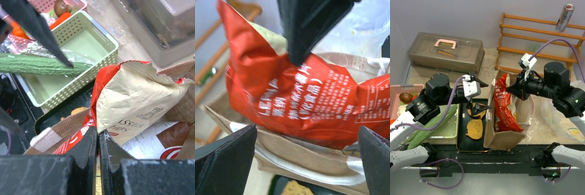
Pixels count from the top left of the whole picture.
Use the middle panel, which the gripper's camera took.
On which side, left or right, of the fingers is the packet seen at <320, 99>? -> Right
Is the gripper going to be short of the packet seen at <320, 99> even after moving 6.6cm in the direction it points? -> No
